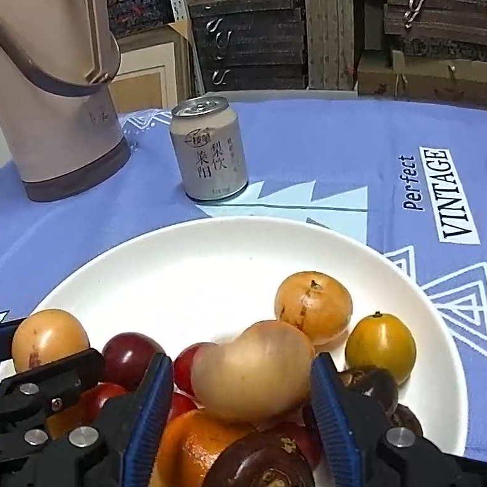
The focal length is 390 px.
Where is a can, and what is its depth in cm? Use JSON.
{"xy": [205, 124], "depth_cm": 32.1}
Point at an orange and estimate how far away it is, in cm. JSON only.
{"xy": [194, 437], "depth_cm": 14.2}
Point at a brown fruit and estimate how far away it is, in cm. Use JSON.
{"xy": [310, 300], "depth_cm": 19.7}
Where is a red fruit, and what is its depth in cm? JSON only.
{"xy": [127, 354], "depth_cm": 18.8}
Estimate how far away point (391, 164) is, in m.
0.38
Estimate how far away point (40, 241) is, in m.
0.37
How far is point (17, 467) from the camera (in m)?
0.07
